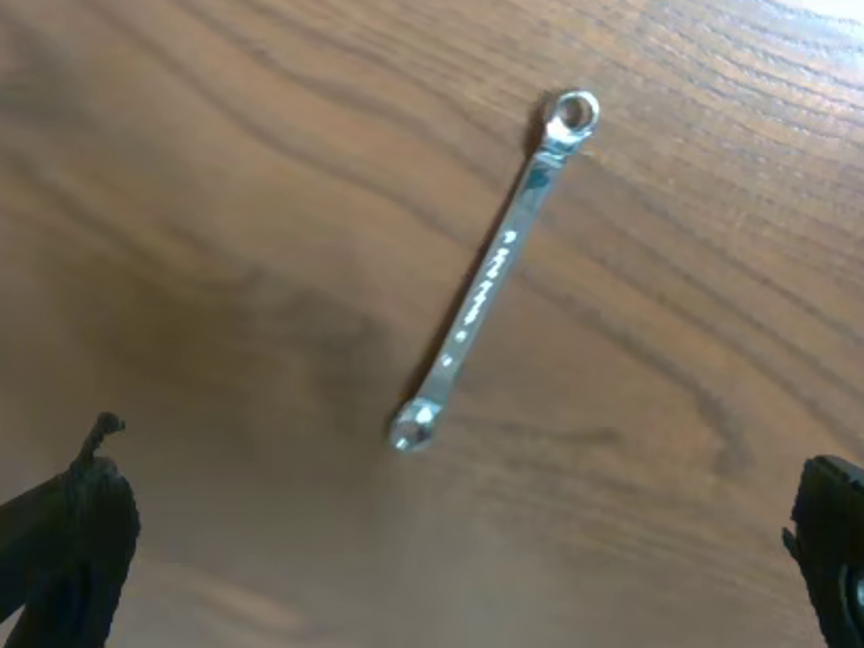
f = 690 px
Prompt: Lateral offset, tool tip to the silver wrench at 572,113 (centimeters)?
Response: Right: 3.8 centimetres.

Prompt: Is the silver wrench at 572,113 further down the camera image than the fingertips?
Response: No.

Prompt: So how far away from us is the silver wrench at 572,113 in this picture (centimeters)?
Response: 23.8 centimetres.

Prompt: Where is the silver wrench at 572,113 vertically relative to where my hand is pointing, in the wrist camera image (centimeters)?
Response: Up: 1.9 centimetres.

